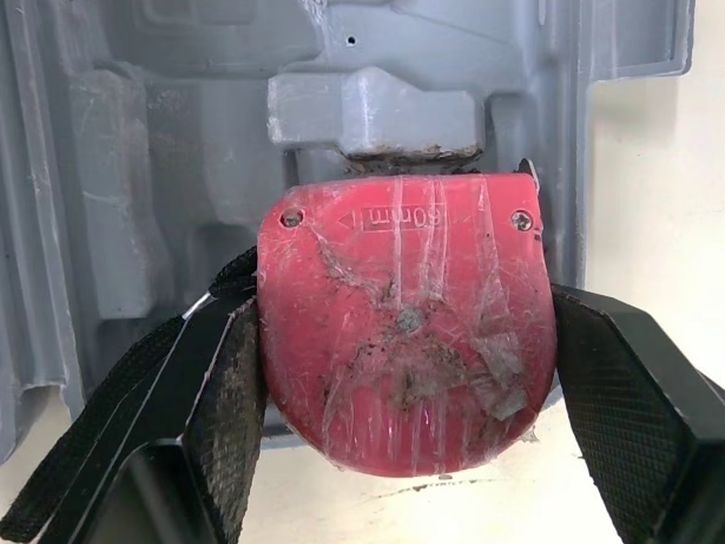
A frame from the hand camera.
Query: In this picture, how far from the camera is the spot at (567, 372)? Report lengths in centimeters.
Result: 8.5 cm
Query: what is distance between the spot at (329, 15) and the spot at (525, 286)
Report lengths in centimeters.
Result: 7.0 cm
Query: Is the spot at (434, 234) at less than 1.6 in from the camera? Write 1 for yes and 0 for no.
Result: 0
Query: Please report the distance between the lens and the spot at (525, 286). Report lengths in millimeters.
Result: 85 mm
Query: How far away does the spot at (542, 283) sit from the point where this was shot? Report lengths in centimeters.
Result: 8.6 cm
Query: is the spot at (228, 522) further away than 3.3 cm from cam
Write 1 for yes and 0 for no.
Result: 1
